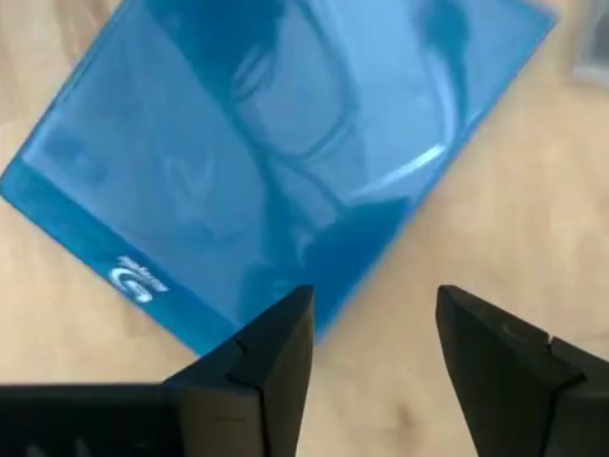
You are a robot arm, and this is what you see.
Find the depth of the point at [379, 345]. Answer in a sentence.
The distance between the lens and the point at [379, 345] is 0.154 m.
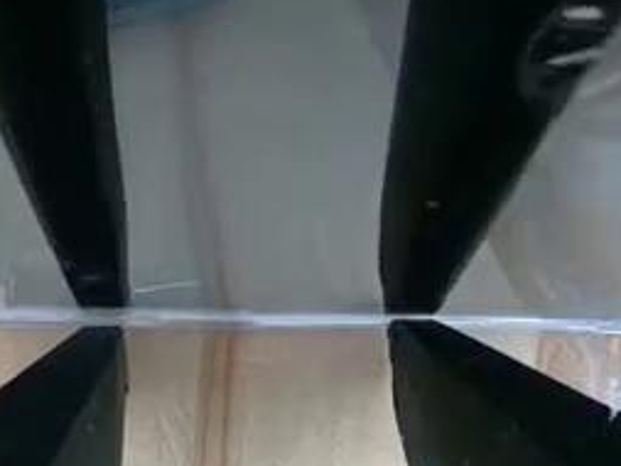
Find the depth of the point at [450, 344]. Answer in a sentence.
The distance between the lens and the point at [450, 344] is 0.098 m.
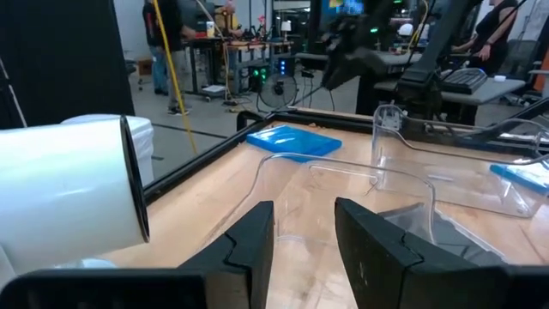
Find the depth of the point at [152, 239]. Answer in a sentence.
The distance between the lens and the point at [152, 239] is 0.336 m.
